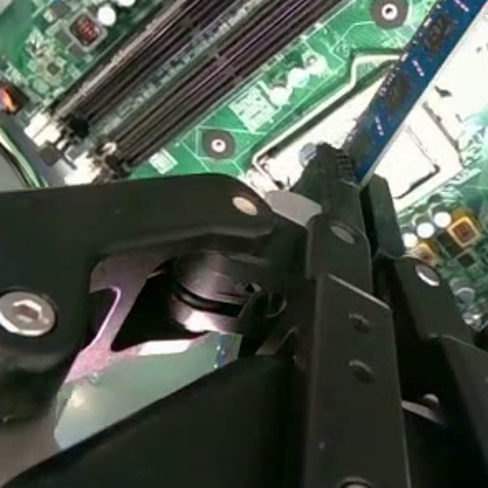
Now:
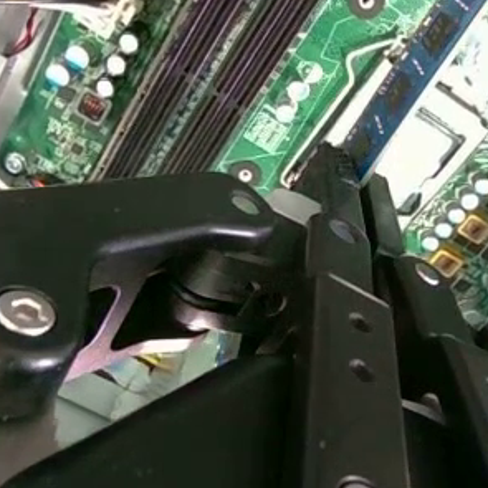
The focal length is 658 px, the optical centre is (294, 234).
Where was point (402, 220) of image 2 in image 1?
hidden
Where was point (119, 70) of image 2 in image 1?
[128, 2]
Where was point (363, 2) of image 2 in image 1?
[385, 12]
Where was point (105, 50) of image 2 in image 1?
out of view
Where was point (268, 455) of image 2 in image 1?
on the gripper
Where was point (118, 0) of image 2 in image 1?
out of view
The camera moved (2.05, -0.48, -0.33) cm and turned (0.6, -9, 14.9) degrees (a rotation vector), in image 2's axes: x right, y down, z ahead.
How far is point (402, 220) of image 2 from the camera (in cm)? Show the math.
Match in image 1: hidden, so can't triangulate
Estimated depth ≈ 24.3 cm
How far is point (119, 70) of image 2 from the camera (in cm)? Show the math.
Match in image 1: (128, 2)
Lens distortion: small
Corrected for the turn = (128, 2) rotated by (-0.6, 9, -14.9) degrees = (183, 53)
Parallax in x = 183 - 119 = 64 px
Pixels from centre = 183 - 294 = -111 px
Depth = (focal length × move right - pixels from centre × move ahead) / parallax = (658 × 2.05 - (-111) × (-0.33)) / 64 = (1348.9 - 36.63) / 64 = 1312.27 / 64 = 20.5 cm
